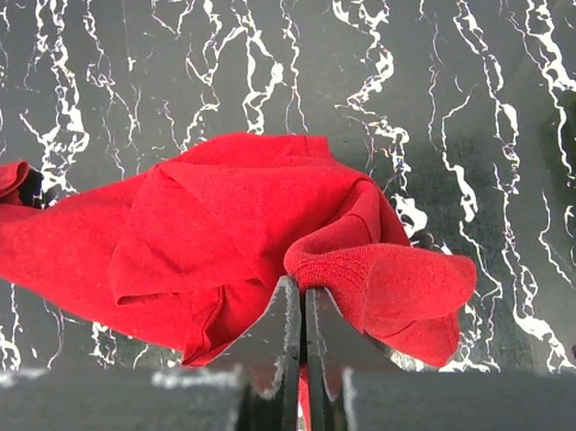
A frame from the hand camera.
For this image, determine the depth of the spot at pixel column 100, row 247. 442 millimeters.
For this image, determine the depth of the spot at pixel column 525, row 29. 431 millimeters.
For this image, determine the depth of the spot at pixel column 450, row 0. 450 millimeters.
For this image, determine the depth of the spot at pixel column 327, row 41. 466 millimeters.
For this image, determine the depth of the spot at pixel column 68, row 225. 445 millimeters.
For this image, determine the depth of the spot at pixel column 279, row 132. 458 millimeters.
